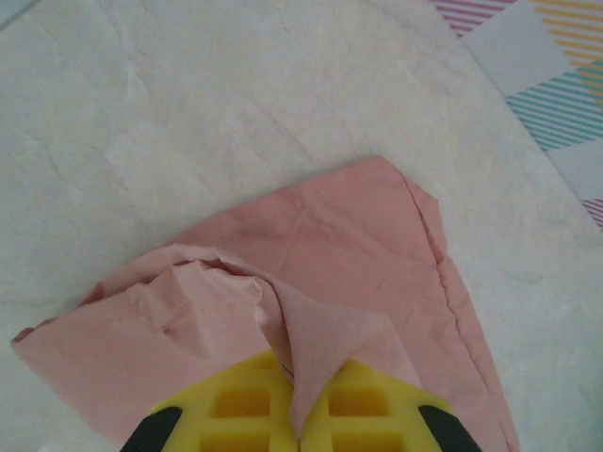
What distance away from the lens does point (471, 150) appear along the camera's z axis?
0.41 m

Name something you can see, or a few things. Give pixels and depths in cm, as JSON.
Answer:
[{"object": "pink shorts", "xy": [330, 227], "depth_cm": 34.3}, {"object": "pale table", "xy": [236, 85], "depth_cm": 31.5}]

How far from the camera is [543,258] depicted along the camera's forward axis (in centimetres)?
44.4

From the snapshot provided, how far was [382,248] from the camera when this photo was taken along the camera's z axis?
1.186 feet

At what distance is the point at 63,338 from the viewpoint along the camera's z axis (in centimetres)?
24.8

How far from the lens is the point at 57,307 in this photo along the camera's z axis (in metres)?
0.27

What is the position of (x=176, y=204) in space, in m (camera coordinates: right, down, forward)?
(-0.096, -0.018, 0.297)

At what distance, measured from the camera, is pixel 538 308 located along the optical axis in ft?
1.44

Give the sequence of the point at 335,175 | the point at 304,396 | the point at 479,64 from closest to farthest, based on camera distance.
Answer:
1. the point at 304,396
2. the point at 335,175
3. the point at 479,64

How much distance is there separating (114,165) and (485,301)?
0.40 m

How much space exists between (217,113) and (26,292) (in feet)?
0.64

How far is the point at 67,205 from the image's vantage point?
26.9cm

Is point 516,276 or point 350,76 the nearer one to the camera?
point 350,76

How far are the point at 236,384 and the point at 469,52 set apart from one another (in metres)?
0.45

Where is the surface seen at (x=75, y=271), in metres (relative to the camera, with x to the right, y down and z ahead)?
(-0.162, 0.033, 0.271)

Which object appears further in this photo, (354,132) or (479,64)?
(479,64)

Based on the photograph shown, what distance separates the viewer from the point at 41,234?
0.26 metres

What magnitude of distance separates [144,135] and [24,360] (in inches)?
7.01
